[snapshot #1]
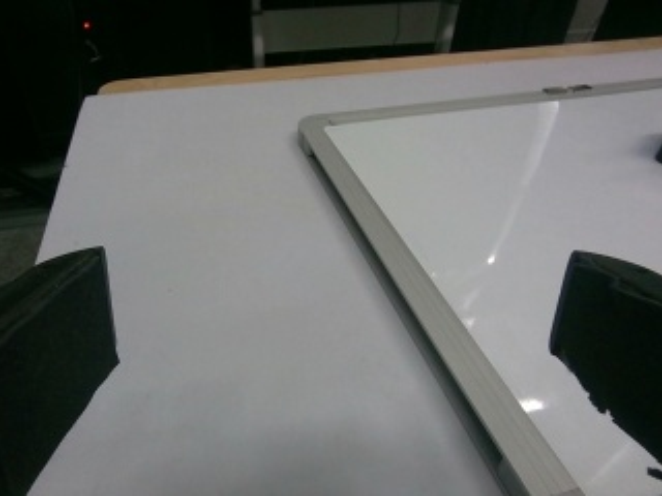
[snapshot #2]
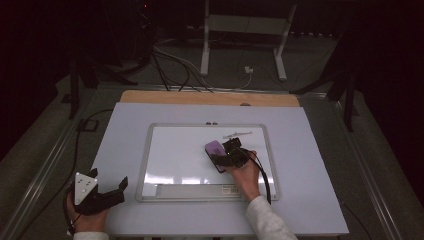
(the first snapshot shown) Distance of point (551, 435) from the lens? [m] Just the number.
0.161
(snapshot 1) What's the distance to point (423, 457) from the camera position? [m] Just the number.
0.159
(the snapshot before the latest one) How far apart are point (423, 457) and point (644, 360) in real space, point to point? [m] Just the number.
0.103
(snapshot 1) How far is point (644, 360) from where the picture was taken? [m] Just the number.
0.073
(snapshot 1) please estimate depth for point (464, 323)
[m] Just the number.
0.197
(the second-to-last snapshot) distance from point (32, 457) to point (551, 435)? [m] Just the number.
0.159
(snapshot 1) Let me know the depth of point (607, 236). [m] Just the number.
0.247
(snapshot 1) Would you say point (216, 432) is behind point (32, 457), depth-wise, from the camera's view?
yes
